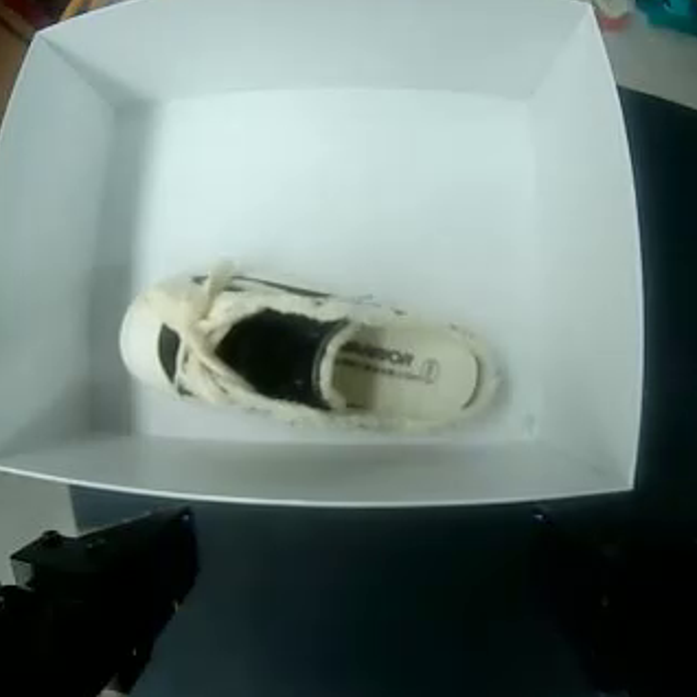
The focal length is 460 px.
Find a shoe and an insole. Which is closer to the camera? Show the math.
Shoe: at (222, 338), depth ~ 27.9 cm
Insole: at (397, 371), depth ~ 31.7 cm
Comparison: 27.9 < 31.7
Closer to the camera: shoe
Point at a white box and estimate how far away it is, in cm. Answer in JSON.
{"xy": [406, 141], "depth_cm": 34.3}
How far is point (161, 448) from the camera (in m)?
0.307
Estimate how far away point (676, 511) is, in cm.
34.3
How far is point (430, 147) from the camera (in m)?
0.343
